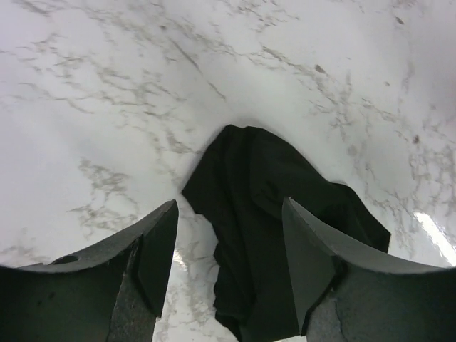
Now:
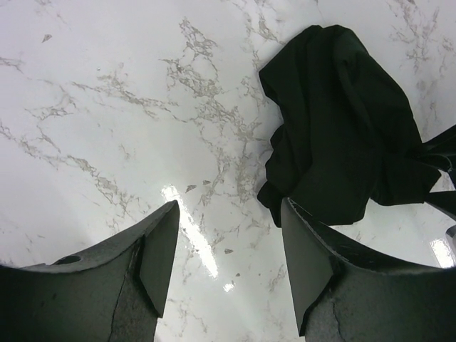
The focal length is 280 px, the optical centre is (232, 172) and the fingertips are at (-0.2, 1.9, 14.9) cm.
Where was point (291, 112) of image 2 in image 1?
[224, 236]
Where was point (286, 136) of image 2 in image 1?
[225, 263]
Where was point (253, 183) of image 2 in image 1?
[207, 303]
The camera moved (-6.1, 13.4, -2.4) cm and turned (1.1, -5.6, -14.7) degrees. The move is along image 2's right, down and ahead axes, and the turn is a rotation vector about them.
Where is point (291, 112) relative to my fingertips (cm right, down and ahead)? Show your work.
In image 1: (224, 236)
Lens distortion: small
Corrected for the turn = (224, 236) rotated by (-1.1, 5.6, 14.7) degrees = (234, 241)
Parallax in y = 241 - 112 = 129 px
Pixels from centre = 241 - 172 = 69 px
Depth = (focal length · move down - pixels from centre · move ahead) / parallax = (280 · 13.4 - 69 · (-2.4)) / 129 = (3752 - (-165.6)) / 129 = 3917.6 / 129 = 30.4 cm
Right of the camera = (x - centre x) · depth / focal length = (291 - 232) · 30.4 / 280 = 6.4 cm
Down from the camera = (y - centre y) · depth / focal length = (112 - 172) · 30.4 / 280 = -6.5 cm
Offset = (right, down, depth) - fingertips = (6.4, -6.5, 30.4) - (-0.2, 1.9, 14.9) = (6.6, -8.4, 15.5) cm
Would closing now pinch that exact spot? no
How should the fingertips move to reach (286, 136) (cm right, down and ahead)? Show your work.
In image 1: (225, 263)
Lens distortion: small
Corrected for the turn = (225, 263) rotated by (-1.1, 5.6, 14.7) degrees = (228, 267)
Parallax in y = 267 - 136 = 131 px
Pixels from centre = 267 - 172 = 95 px
Depth = (focal length · move down - pixels from centre · move ahead) / parallax = (280 · 13.4 - 95 · (-2.4)) / 131 = (3752 - (-228)) / 131 = 3980 / 131 = 30.4 cm
Right of the camera = (x - centre x) · depth / focal length = (286 - 232) · 30.4 / 280 = 5.9 cm
Down from the camera = (y - centre y) · depth / focal length = (136 - 172) · 30.4 / 280 = -3.9 cm
Offset = (right, down, depth) - fingertips = (5.9, -3.9, 30.4) - (-0.2, 1.9, 14.9) = (6.1, -5.8, 15.5) cm
Would closing now pinch that exact spot? no
